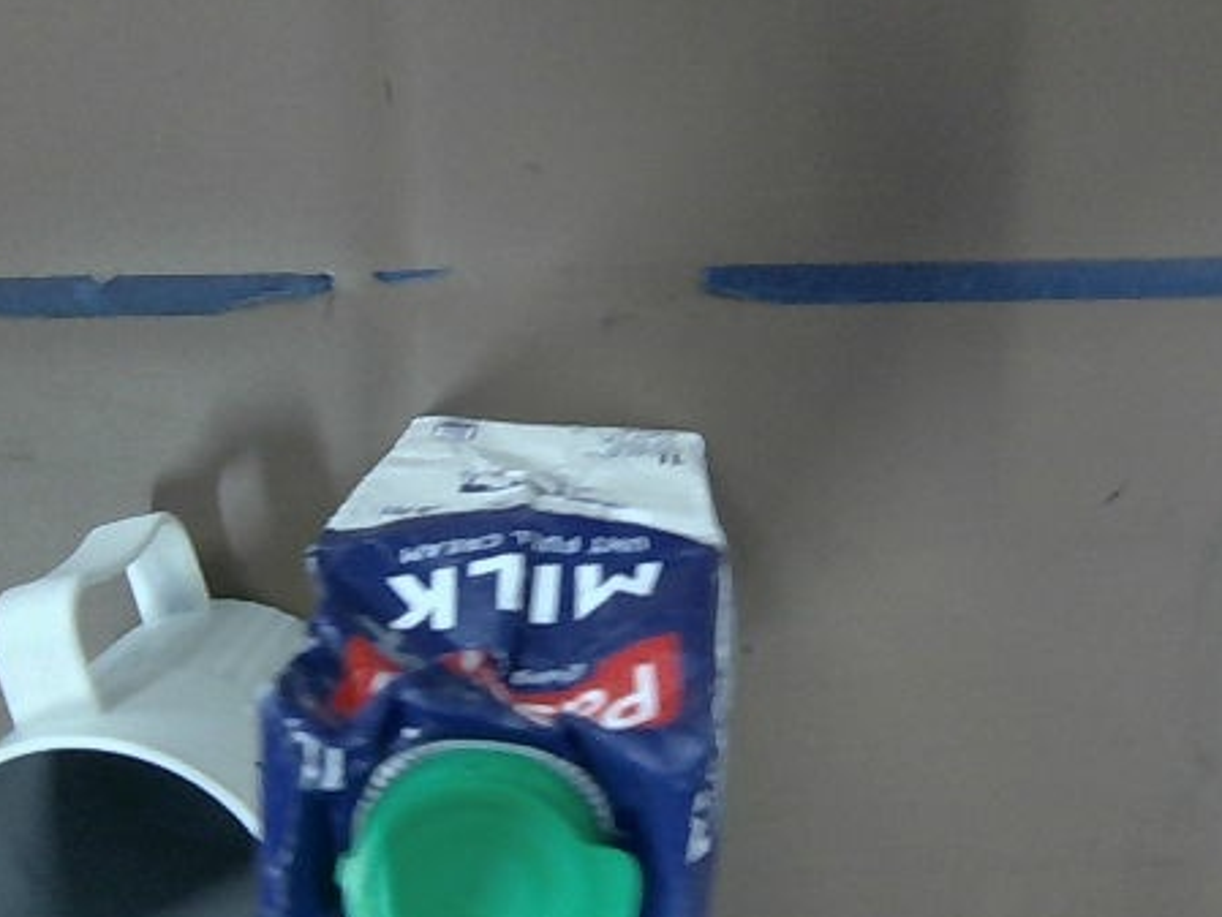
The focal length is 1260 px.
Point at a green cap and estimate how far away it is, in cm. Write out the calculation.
Position in the image: (491, 896)
Edge pixels: (338, 874), (640, 874)
Size in the image = 640 - 338 = 302 px
Physical size ~ 4.1 cm
Distance from the camera = focal length * physical size / size in the image = 1260 * 4.1 / 302 = 17.1 cm
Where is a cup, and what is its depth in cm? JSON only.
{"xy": [74, 872], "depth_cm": 30.4}
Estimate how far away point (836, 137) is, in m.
0.303
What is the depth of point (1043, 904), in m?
0.369
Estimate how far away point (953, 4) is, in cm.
29.4
